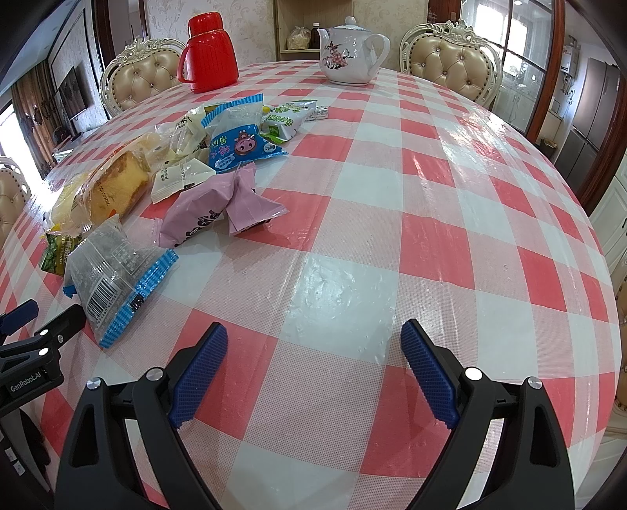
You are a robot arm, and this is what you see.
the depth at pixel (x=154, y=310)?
0.126 m
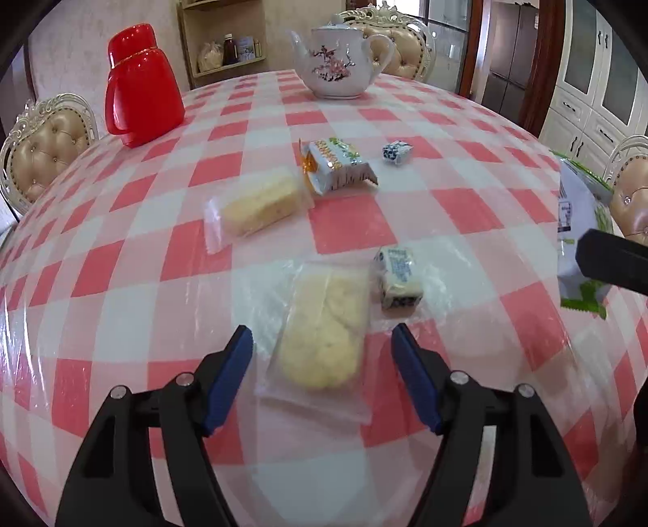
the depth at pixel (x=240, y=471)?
0.081 m
